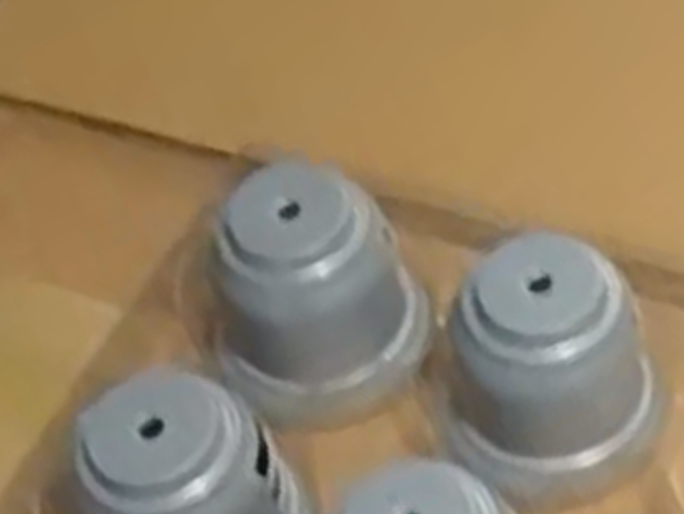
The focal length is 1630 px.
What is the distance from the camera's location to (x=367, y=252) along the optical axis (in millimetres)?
646

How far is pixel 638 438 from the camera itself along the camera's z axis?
0.636 meters

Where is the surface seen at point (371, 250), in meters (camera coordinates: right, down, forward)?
(0.012, -0.002, 0.650)

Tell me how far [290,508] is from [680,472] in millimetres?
155

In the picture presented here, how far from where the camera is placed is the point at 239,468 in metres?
0.599

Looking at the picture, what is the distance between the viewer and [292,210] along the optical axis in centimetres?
64.3

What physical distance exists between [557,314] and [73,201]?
0.273m

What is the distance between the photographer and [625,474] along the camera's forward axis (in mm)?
637

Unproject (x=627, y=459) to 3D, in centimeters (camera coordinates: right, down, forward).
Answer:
(11.3, 8.0, 63.6)

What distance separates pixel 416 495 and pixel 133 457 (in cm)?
10.4

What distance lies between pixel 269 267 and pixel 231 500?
0.092 metres

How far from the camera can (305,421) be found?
2.210 feet

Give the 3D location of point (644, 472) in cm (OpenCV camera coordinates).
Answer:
(12.0, 8.5, 63.8)

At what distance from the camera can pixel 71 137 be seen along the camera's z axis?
2.609ft

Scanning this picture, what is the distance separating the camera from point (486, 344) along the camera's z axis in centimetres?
61.2

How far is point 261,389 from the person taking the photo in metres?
0.672

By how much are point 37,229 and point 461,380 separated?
0.232 metres
